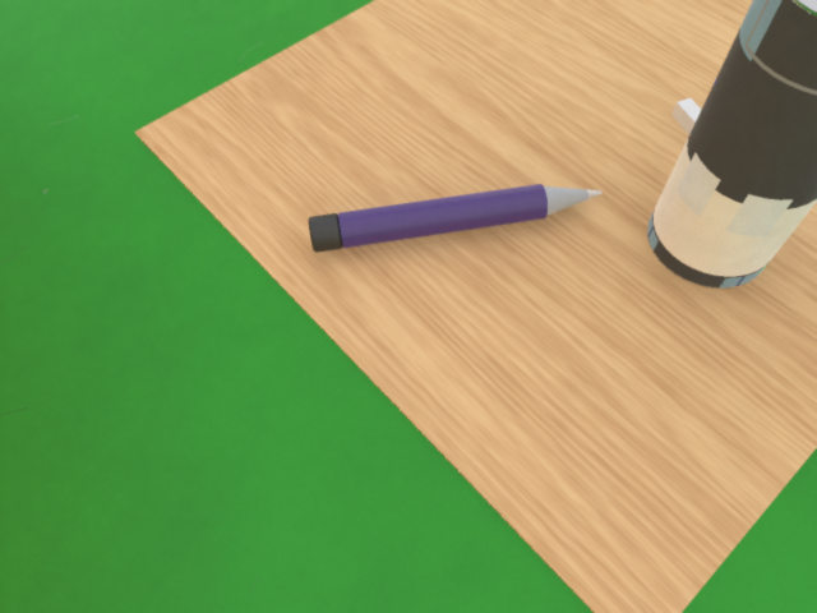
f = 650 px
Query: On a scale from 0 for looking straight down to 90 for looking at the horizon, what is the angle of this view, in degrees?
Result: 31°
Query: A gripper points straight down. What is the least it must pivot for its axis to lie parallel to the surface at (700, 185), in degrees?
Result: 0°
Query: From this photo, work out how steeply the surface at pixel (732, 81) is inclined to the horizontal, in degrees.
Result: 90°
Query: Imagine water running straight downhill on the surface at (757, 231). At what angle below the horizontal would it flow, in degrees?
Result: 90°
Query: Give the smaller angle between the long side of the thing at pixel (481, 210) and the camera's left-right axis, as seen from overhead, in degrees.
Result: 10°
